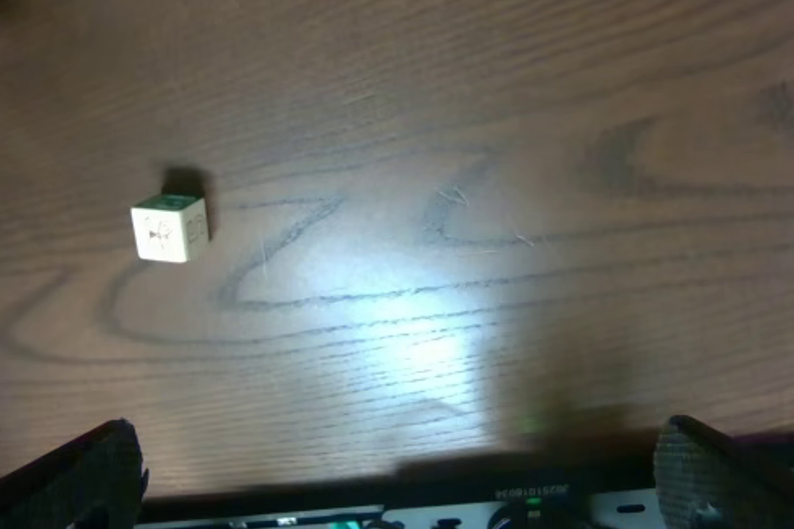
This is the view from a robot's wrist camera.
After going 20 inches forward, am I still short of the block near (170, 217)? (Y/N)
=> N.
What lateral offset do the fingertips have to make up to be aligned with the block near (170, 217)? Tell me briefly.
=> 4.8 inches left, approximately.
